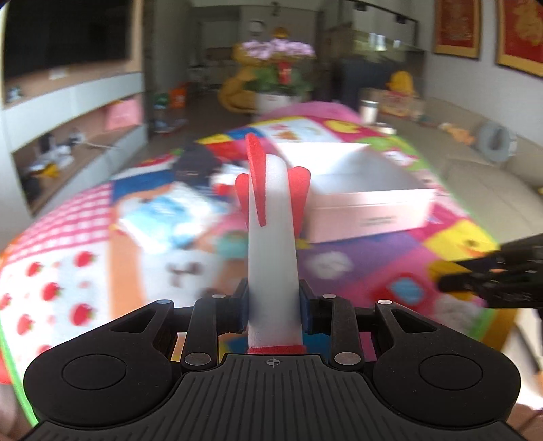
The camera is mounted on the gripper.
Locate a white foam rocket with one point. (273, 244)
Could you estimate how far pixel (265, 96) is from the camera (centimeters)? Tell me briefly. The depth is 125.9 centimetres.
